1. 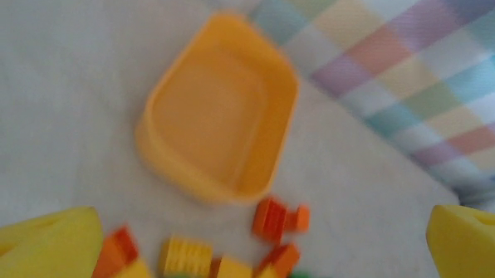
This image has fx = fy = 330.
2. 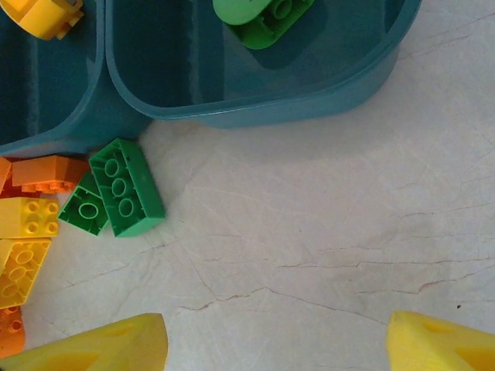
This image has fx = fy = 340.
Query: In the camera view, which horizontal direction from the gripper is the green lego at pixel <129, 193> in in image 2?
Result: left
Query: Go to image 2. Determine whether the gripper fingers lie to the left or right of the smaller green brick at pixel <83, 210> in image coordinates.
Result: right
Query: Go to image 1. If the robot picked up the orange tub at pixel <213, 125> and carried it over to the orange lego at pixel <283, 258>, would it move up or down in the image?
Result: down
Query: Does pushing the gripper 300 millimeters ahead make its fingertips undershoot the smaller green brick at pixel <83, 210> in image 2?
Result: No
